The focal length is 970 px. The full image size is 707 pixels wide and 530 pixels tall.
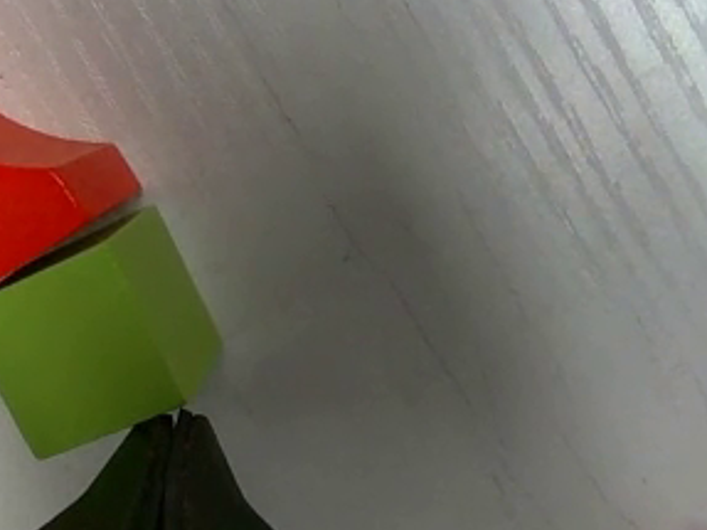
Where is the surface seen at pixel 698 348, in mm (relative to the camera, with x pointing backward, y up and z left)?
(-148, -12, -50)

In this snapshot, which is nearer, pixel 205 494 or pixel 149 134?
pixel 205 494

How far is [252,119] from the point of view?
5.66 inches

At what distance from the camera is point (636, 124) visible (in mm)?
141

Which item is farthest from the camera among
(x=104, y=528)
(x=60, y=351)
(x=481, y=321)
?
(x=481, y=321)

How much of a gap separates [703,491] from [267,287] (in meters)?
0.074

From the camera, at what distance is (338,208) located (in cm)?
14.6

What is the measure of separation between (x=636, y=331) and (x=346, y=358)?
4.3 centimetres

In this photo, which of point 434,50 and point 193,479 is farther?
point 434,50

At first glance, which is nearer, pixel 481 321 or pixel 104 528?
pixel 104 528

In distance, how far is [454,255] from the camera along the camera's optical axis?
14.7cm

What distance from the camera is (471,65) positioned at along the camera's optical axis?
0.140 m

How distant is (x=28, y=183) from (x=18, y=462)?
0.061 meters

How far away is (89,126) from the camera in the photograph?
145 millimetres

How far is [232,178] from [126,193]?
16mm

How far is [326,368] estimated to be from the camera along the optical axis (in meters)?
0.153

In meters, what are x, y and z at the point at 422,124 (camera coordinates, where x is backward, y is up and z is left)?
(-0.142, 0.020, -0.009)

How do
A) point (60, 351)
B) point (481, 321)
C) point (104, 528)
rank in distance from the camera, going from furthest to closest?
point (481, 321)
point (60, 351)
point (104, 528)

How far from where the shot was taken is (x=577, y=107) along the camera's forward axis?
0.140 meters

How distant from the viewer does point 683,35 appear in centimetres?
13.7

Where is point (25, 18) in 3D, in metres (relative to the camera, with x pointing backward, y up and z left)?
(-0.142, 0.037, 0.049)

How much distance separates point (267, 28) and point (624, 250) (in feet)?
0.197
